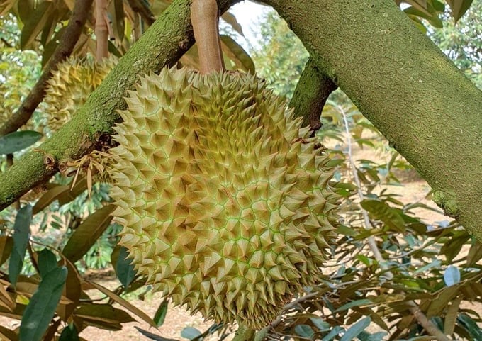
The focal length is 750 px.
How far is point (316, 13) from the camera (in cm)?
71.6
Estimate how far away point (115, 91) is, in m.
0.817
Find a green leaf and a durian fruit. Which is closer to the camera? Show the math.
Green leaf: at (19, 242), depth ≈ 93.4 cm
Durian fruit: at (220, 196), depth ≈ 76.4 cm
Comparison: 76.4 < 93.4
Closer: durian fruit
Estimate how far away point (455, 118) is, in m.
0.628
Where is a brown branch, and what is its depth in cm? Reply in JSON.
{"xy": [311, 95], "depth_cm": 83.5}
